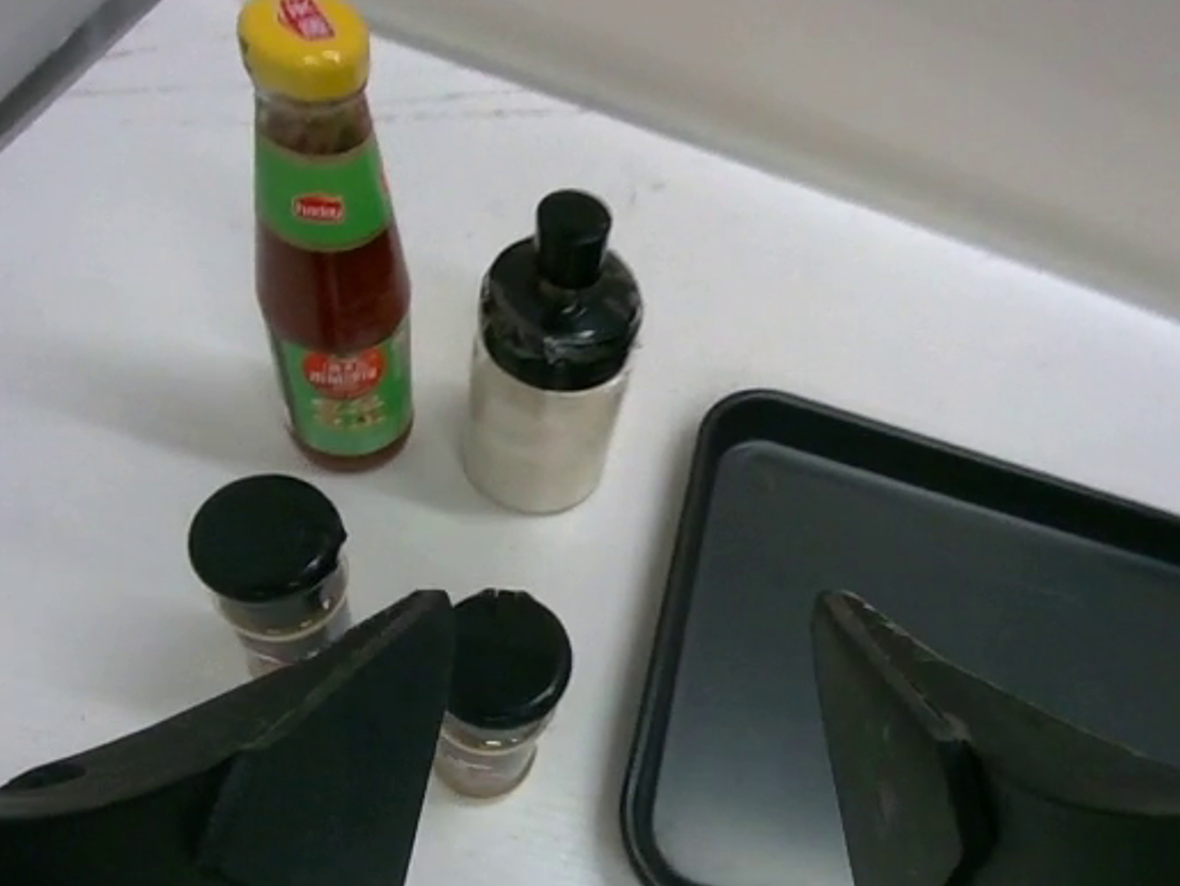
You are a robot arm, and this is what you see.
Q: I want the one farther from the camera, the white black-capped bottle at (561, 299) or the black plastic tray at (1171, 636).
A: The black plastic tray
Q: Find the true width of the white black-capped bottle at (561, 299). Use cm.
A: Around 5.5 cm
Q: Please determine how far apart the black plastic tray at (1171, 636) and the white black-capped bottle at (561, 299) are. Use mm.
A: Around 346 mm
